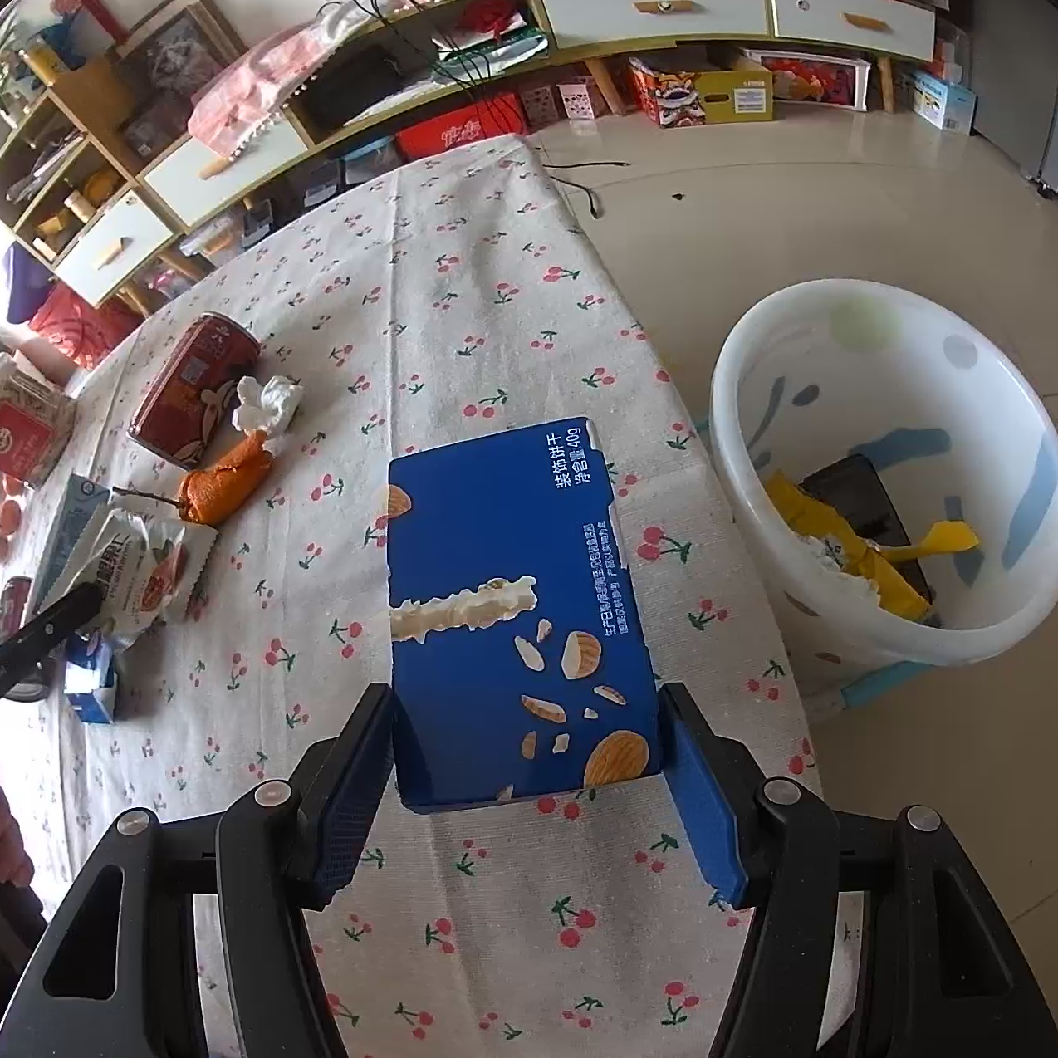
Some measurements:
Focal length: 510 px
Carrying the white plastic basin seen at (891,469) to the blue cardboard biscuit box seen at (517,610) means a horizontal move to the left in the frame.
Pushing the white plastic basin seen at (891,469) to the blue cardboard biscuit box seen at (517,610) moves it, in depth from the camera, closer
